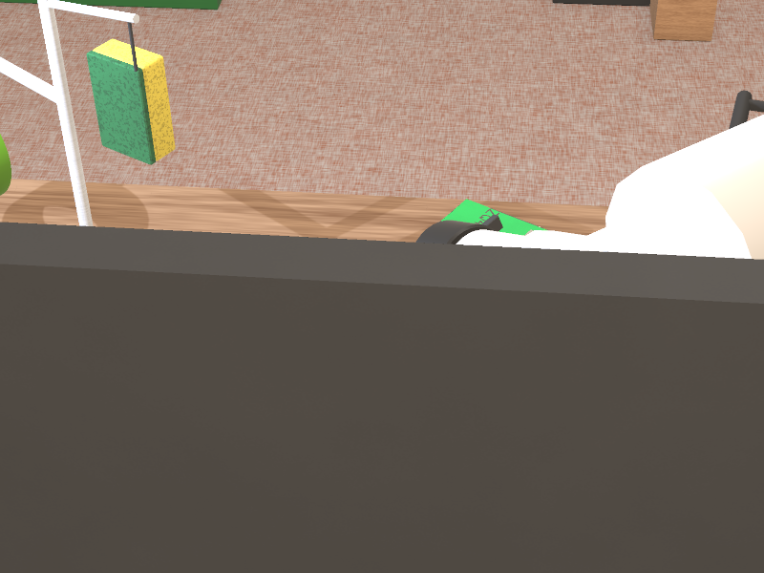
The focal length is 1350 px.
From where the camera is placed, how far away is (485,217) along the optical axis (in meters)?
1.381

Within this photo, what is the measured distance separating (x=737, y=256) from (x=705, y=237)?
1.7 centimetres

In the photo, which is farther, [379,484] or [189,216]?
[189,216]

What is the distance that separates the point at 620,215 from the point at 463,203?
0.841 meters

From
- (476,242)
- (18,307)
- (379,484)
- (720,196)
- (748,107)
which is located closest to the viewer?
(18,307)

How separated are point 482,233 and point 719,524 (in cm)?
38.8

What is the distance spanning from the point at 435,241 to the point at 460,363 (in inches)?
16.33

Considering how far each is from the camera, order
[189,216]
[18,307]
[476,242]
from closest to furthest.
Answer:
[18,307] → [476,242] → [189,216]

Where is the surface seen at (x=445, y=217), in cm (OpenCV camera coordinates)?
(6.5, -7.1, 138.2)

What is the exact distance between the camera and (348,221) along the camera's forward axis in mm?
1417

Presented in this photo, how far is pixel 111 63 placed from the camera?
1036 mm

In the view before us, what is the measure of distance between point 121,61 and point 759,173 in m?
0.634

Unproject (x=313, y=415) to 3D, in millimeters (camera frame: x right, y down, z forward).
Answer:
(-20, 39, 404)

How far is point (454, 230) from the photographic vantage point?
79.5 centimetres

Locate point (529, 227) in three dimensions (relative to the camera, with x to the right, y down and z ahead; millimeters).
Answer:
(150, -60, 1366)

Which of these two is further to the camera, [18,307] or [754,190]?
[754,190]

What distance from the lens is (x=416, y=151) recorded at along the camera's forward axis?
2.723 m

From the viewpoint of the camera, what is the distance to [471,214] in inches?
54.55

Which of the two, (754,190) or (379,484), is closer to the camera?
(379,484)

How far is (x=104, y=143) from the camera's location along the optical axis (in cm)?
109.6

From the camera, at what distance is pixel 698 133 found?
2762mm

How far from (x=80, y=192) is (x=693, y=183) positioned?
0.741m

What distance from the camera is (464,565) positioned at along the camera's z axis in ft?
1.438
